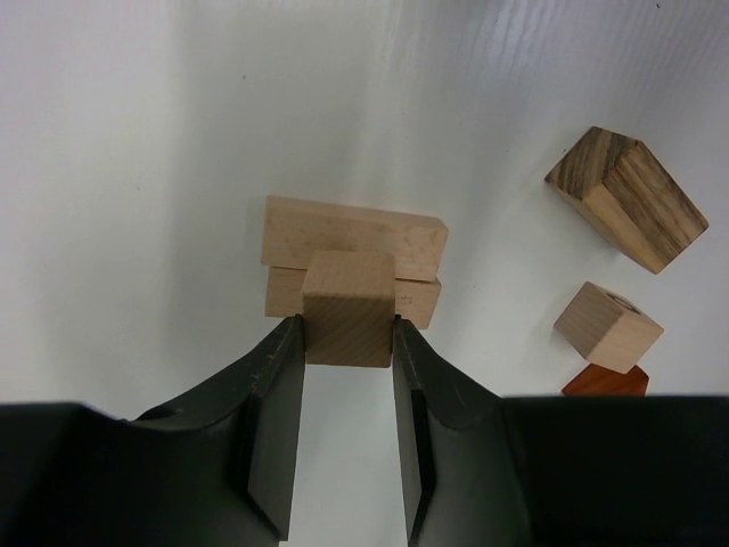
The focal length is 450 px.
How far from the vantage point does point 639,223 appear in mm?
181

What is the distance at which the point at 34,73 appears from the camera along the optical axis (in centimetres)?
14.5

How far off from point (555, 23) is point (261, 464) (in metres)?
0.18

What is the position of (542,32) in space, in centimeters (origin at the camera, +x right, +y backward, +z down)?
(6.5, -16.6, -9.1)

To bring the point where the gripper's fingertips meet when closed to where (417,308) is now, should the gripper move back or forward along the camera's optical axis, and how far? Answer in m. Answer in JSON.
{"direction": "forward", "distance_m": 0.052}

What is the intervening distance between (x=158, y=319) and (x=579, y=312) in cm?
20.2

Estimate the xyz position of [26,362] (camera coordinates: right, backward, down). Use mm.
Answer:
(-152, -196, 39)

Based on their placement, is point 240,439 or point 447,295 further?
point 447,295

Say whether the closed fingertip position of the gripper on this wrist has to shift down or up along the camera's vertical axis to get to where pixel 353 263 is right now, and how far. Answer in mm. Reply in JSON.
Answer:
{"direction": "up", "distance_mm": 22}

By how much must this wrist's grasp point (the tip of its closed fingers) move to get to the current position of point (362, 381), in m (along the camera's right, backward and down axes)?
(0.004, -0.085, 0.038)

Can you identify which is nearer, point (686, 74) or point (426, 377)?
point (426, 377)

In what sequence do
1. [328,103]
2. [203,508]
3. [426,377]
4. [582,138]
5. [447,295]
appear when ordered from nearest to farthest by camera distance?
[203,508], [426,377], [328,103], [582,138], [447,295]

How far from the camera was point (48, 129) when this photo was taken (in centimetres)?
15.4

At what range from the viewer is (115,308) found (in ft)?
0.62

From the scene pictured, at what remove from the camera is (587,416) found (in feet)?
0.11

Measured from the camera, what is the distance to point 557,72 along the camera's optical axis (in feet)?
0.57

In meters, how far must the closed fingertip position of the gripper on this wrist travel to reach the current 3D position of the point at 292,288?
0.05

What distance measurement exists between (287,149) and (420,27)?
65 millimetres

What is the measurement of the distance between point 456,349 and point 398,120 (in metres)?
0.12

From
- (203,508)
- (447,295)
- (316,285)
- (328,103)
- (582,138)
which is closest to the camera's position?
(203,508)

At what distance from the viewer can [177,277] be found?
0.619ft

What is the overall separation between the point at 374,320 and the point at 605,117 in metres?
0.13

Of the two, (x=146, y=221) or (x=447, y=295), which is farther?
(x=447, y=295)

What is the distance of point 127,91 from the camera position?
15.2 cm

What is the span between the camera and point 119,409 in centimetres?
21.7

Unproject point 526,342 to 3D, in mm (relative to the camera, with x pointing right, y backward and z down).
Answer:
(86, -242, 37)

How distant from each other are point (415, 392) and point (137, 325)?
0.513ft
